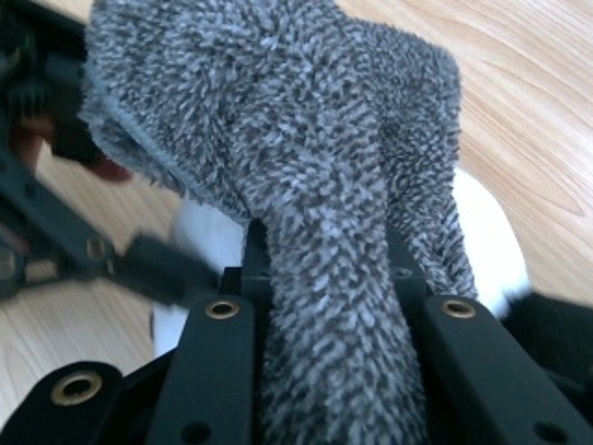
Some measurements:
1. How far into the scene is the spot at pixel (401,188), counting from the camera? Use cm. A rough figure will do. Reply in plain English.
Looking through the camera, the spot at pixel (401,188) is about 12 centimeters away.
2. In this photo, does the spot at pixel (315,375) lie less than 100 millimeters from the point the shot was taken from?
yes
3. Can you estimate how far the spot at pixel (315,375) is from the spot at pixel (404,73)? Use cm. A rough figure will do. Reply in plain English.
The actual distance between the spot at pixel (404,73) and the spot at pixel (315,375) is close to 10 centimeters.
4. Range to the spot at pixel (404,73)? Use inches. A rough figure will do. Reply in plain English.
From the viewpoint of this photo, the spot at pixel (404,73) is 5 inches away.
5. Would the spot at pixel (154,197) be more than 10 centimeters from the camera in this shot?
yes
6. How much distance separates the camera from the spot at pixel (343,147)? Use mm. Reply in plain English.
The range from the camera to the spot at pixel (343,147) is 84 millimeters.
